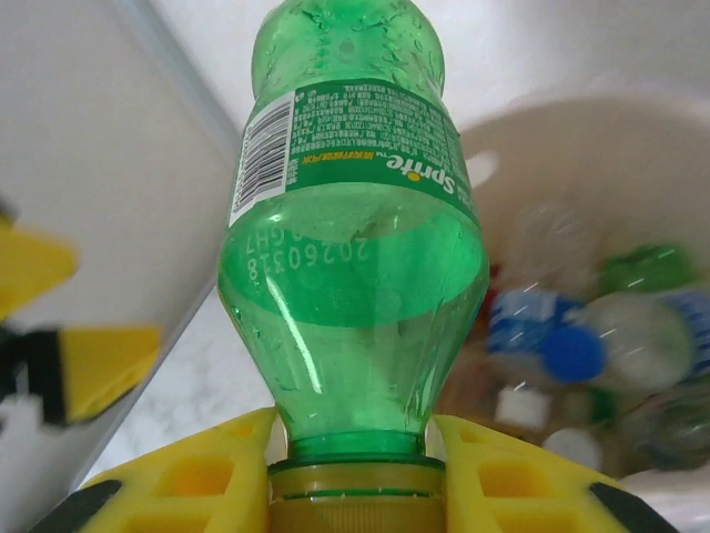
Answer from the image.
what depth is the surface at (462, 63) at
approximately 52.3 cm
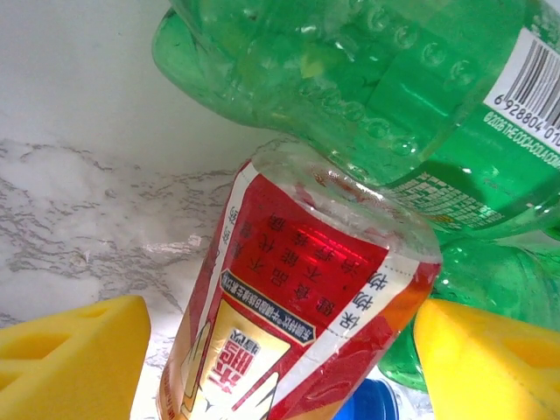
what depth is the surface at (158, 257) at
approximately 13.6 cm
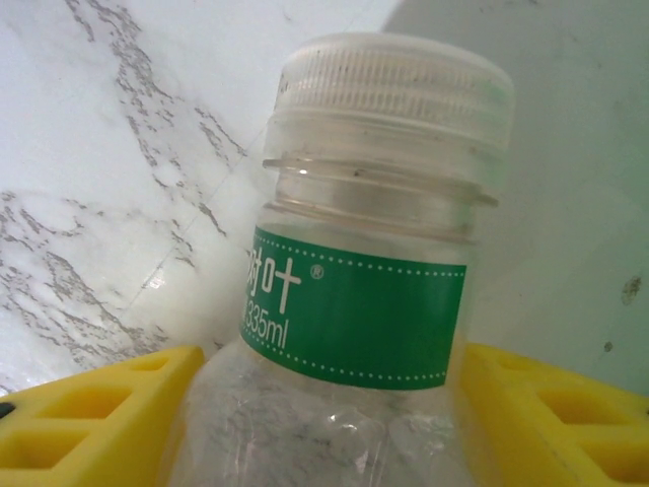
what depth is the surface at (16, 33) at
approximately 8.4 cm
